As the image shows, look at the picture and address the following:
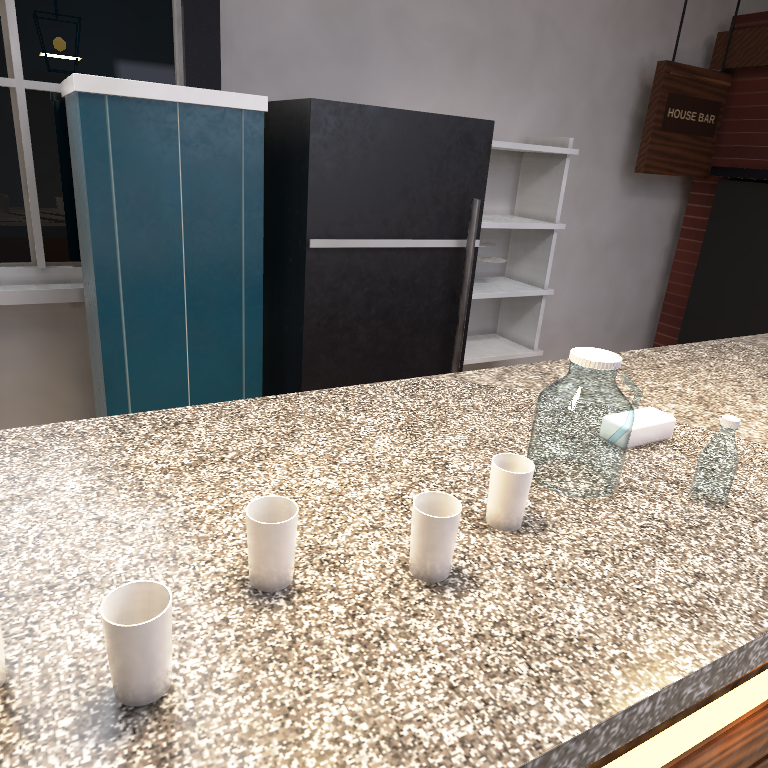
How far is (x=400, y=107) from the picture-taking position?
3216 mm

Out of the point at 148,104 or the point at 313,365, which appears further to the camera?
the point at 313,365

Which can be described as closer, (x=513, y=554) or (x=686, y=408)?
(x=513, y=554)

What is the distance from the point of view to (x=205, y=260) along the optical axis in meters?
2.263

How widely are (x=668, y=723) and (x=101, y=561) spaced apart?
3.409 ft

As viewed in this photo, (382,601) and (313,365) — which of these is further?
(313,365)

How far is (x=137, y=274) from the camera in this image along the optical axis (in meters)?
2.164

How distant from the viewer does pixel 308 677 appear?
0.747m

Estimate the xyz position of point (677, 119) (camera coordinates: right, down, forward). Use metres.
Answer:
(1.876, -1.691, 3.911)

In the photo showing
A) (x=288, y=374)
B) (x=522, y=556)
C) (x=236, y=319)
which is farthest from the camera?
(x=288, y=374)

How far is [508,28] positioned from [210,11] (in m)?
1.683

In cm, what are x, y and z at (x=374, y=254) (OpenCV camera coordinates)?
(-3.7, -50.7, 239.8)

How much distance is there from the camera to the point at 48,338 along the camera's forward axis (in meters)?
2.769

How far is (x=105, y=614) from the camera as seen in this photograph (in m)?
0.679

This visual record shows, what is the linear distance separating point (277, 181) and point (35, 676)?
205.2 centimetres

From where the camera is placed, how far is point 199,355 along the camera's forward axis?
2377mm

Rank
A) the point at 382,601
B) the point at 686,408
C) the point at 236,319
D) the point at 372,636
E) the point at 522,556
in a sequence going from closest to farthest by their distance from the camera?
the point at 372,636
the point at 382,601
the point at 522,556
the point at 686,408
the point at 236,319

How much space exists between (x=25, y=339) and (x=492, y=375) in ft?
6.954

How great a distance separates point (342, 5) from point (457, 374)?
82.64 inches

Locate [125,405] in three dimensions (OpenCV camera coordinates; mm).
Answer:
(-973, 81, 2302)

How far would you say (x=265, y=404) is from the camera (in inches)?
59.77

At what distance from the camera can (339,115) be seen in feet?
7.023

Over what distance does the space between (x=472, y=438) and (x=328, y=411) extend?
0.358 metres
